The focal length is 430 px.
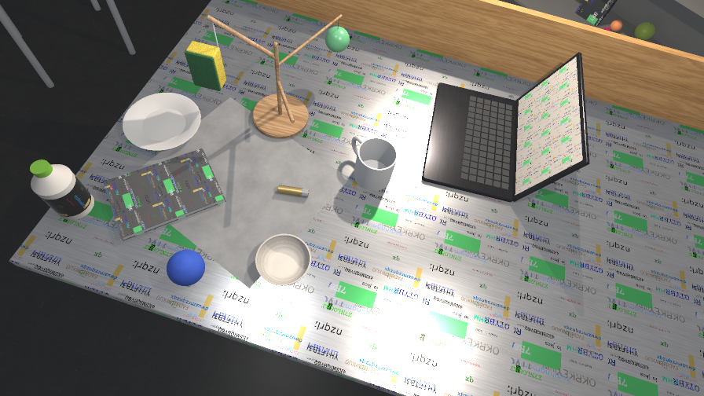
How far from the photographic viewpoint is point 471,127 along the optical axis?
105.4cm

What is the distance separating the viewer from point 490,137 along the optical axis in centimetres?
104.6

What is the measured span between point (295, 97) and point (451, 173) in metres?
0.424

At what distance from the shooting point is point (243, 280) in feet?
2.698

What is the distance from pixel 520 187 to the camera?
0.952 meters

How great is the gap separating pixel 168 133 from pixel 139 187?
15.0 cm

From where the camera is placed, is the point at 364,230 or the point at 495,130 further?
the point at 495,130

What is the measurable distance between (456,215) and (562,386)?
377 millimetres

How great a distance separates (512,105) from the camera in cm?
110.7

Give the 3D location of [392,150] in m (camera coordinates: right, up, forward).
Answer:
(0.087, 0.102, 0.922)

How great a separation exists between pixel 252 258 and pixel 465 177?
0.503 m

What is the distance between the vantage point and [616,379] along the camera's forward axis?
799 millimetres

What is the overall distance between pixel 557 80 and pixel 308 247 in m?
0.689

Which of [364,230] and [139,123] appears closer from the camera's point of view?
[364,230]

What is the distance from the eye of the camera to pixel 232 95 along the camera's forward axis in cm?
104.8

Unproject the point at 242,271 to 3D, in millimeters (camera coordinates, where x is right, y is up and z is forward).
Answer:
(-213, -143, 831)

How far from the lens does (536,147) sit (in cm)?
96.0

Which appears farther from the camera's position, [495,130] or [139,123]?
[495,130]

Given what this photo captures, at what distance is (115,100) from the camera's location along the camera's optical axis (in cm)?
190.6

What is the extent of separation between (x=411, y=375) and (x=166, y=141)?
70.9 centimetres

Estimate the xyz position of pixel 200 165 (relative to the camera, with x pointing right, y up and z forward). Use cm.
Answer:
(-32.7, 7.0, 92.5)
